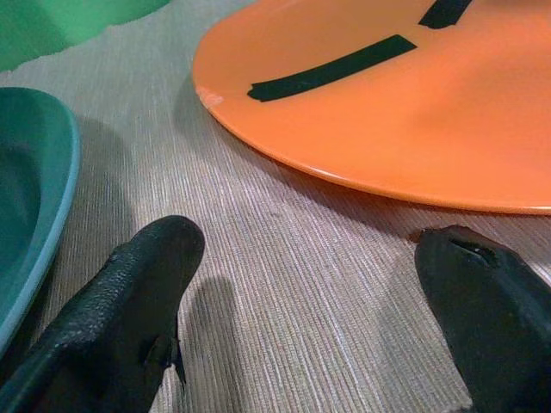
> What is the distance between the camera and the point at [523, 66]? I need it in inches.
5.4 inches
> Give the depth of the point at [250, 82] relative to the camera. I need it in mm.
171 millimeters
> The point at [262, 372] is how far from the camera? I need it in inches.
3.8 inches
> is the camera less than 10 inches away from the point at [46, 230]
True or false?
True
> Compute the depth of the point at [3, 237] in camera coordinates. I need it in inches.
5.2 inches
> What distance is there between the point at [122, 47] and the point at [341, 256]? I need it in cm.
24.4 centimeters
